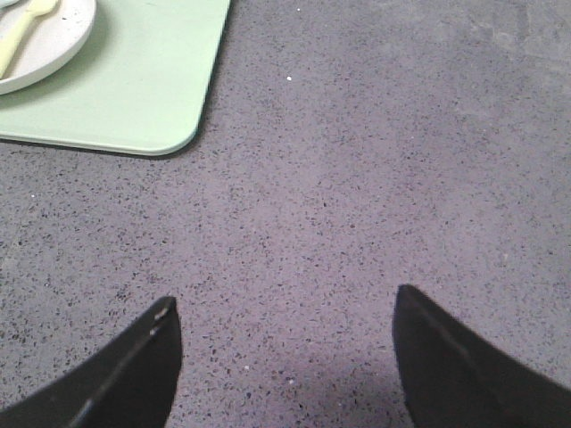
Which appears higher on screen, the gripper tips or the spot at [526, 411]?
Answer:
In the image, the gripper tips appear higher than the spot at [526, 411].
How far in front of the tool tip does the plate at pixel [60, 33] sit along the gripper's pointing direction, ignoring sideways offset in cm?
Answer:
That'd be 35 centimetres.
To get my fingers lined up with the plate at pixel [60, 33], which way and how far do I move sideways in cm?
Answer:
Probably 22 centimetres to the left.
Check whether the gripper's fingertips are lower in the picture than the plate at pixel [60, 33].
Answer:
Yes.
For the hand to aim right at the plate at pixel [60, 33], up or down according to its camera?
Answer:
Up, in the image.
